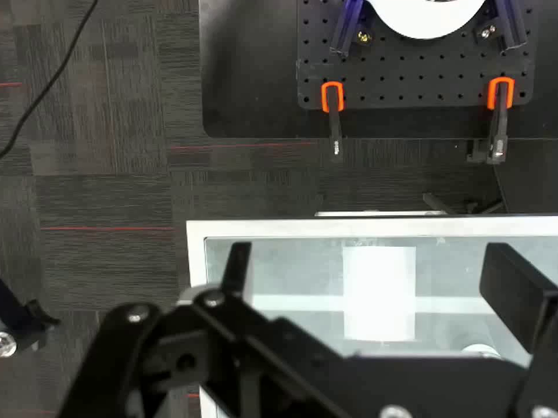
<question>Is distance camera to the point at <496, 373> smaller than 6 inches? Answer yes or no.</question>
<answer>Yes</answer>
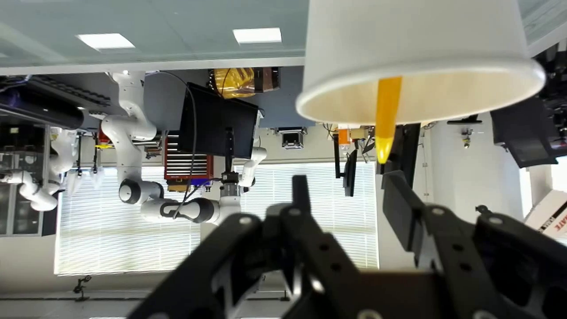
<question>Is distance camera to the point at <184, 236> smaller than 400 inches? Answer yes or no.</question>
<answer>Yes</answer>
